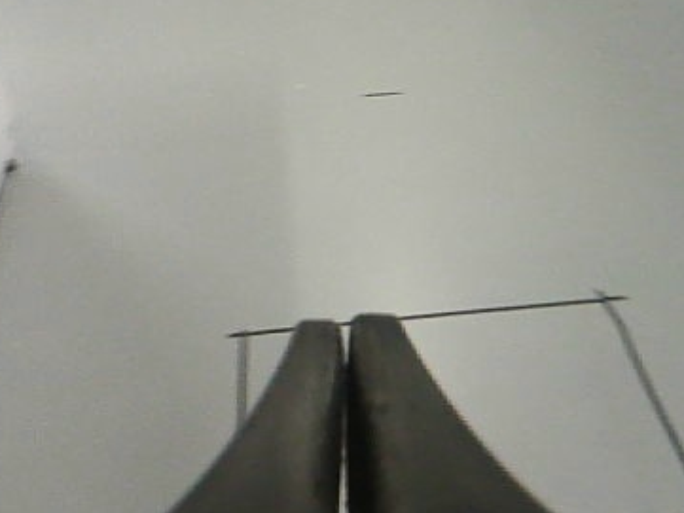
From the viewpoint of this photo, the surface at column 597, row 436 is 53.3in away.
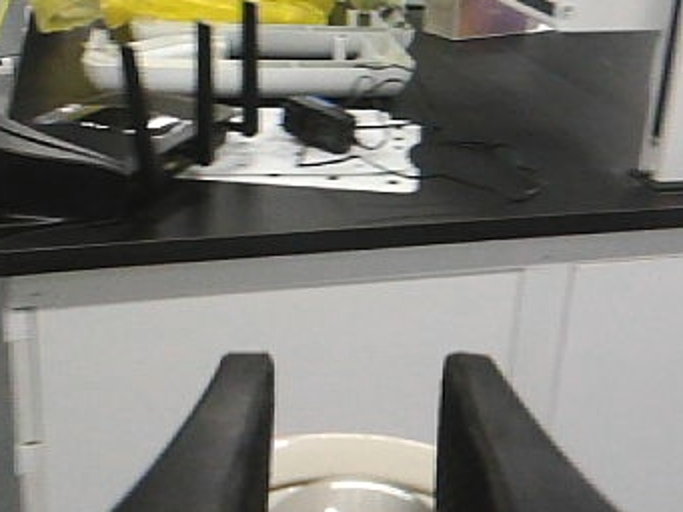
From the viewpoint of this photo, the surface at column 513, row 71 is 61.5in away.
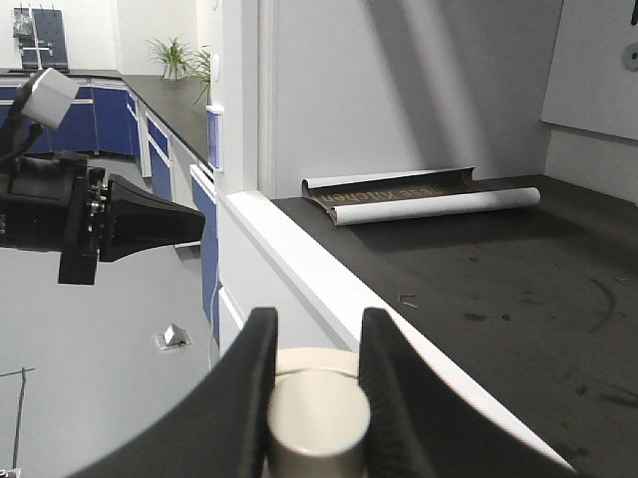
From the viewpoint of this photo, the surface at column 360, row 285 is 24.0in away.
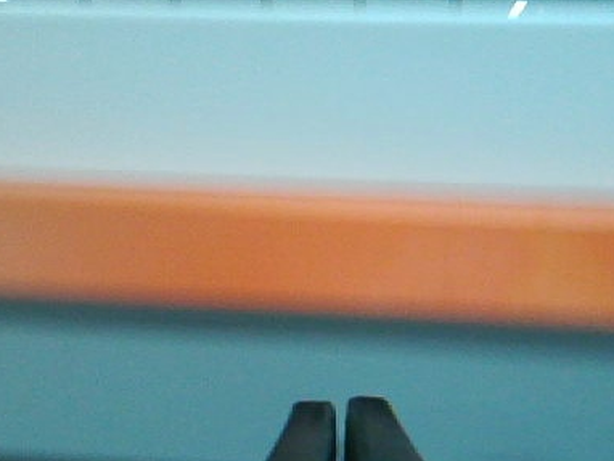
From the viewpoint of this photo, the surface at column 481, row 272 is 8.1in away.
